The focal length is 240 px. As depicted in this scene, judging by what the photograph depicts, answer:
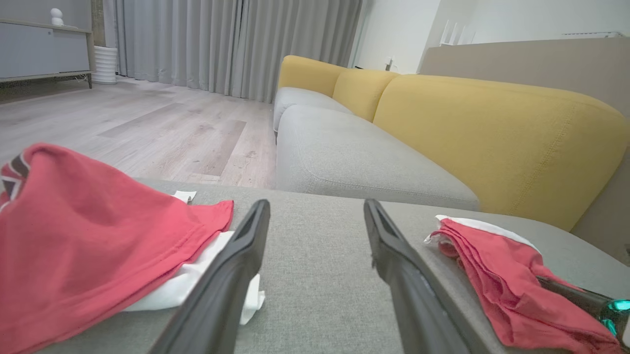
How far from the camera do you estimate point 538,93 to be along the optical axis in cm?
67.1

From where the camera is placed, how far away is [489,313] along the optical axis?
21.6 centimetres

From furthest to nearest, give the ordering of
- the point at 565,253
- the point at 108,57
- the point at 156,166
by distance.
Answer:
the point at 108,57 > the point at 156,166 > the point at 565,253

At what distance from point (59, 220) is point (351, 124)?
1099mm

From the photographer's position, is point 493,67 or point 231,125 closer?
point 493,67

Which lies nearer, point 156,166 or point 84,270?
point 84,270

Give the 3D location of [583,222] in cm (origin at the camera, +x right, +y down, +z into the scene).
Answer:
(84.2, 10.7, 71.5)

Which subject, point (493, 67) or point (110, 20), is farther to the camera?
point (110, 20)

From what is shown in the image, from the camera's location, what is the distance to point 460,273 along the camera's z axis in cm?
27.4

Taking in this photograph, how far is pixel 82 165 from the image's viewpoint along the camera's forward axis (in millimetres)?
158

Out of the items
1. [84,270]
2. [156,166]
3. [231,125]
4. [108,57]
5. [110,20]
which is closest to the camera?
[84,270]

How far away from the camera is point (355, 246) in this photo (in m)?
0.283

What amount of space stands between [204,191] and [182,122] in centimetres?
177.7

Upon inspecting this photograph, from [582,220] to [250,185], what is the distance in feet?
4.068

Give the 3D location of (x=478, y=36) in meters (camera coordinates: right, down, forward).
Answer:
(1.089, -1.021, 1.564)

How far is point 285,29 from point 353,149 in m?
3.095

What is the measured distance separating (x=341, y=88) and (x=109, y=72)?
240.5cm

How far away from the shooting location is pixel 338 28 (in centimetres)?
318.7

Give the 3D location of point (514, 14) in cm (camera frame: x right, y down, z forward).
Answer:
(114.7, -100.4, 131.7)

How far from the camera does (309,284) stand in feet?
0.714

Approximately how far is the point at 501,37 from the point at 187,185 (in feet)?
6.220

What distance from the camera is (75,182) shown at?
151mm

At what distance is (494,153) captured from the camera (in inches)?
28.91
